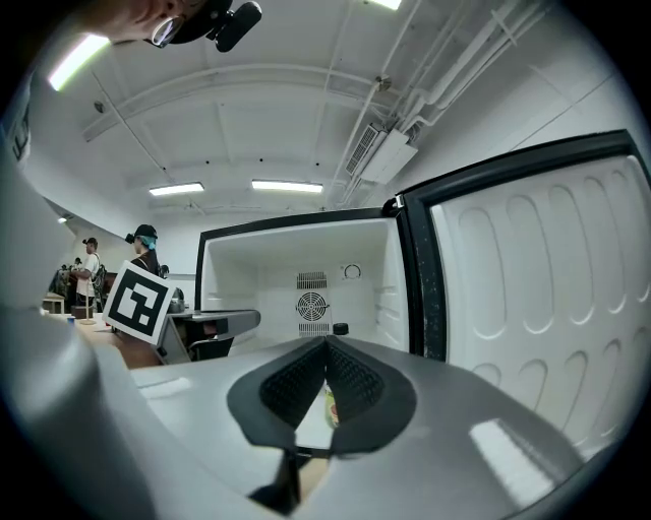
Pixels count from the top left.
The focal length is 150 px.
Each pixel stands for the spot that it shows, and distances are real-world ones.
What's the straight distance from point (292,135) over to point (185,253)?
3.70 m
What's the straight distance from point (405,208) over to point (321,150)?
2.91 m
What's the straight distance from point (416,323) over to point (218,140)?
3.29 m
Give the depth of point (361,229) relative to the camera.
0.26 m
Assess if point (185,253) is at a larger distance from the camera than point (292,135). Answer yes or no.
yes
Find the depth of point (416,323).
0.17 m
